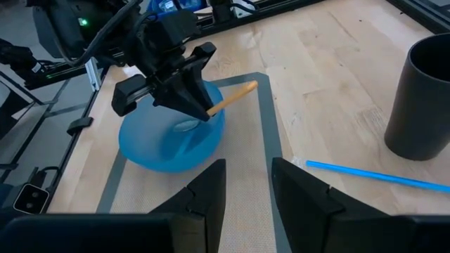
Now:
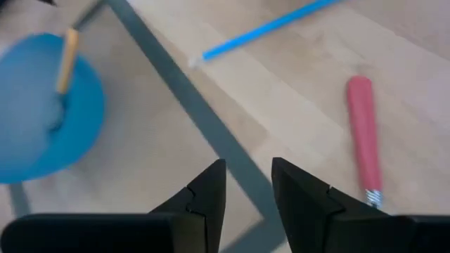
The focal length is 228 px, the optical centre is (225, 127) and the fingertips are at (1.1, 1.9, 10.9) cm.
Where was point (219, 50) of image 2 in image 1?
[321, 166]
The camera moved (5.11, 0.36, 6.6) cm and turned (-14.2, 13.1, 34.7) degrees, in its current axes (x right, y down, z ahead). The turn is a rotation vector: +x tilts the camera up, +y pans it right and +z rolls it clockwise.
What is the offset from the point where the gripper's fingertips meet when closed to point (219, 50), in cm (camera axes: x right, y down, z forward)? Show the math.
Same point in image 1: (321, 166)
Lens distortion: small
Corrected for the turn = (321, 166) rotated by (14.2, -13.1, -34.7) degrees = (256, 68)
Parallax in x = 256 - 219 = 37 px
Pixels from centre = 256 - 225 = 31 px
Depth = (focal length × move right - pixels from centre × move ahead) / parallax = (228 × 5.11 - 31 × 6.6) / 37 = (1165.08 - 204.6) / 37 = 960.48 / 37 = 26.0 cm
Right of the camera = (x - centre x) × depth / focal length = (219 - 225) × 26.0 / 228 = -0.7 cm
Down from the camera = (y - centre y) × depth / focal length = (50 - 127) × 26.0 / 228 = -8.8 cm
From the fingertips = (right, down, depth) - fingertips = (-0.7, -8.8, 26.0) - (1.1, 1.9, 10.9) = (-1.8, -10.7, 15.1) cm
Between the fingers? no
